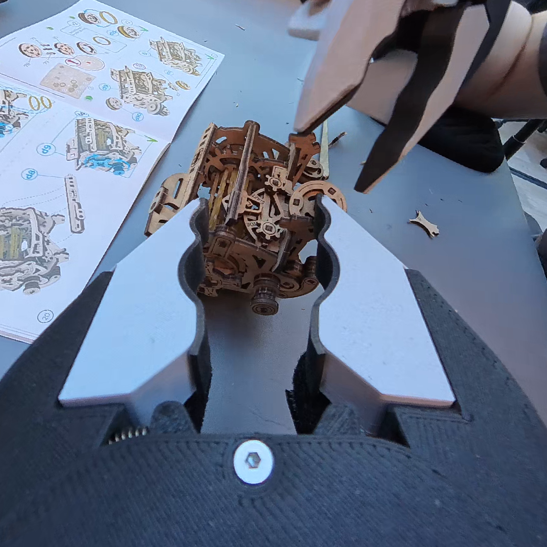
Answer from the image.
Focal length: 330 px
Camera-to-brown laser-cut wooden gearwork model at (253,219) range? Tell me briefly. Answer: About 0.148m from the camera.
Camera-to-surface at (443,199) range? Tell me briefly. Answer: About 0.310m from the camera.
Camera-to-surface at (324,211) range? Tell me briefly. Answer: About 0.118m from the camera.
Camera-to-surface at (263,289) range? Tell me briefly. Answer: About 0.157m from the camera.
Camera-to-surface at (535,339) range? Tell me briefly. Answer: About 0.260m from the camera.
